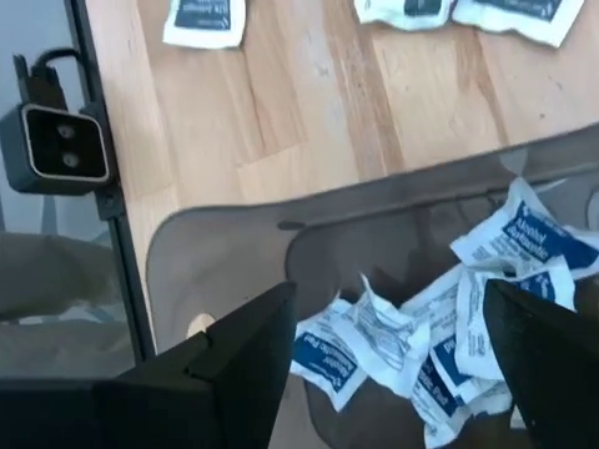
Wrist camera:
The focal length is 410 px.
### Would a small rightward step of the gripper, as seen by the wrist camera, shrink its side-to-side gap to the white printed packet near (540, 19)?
yes

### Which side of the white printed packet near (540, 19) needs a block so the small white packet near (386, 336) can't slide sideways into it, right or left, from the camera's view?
left

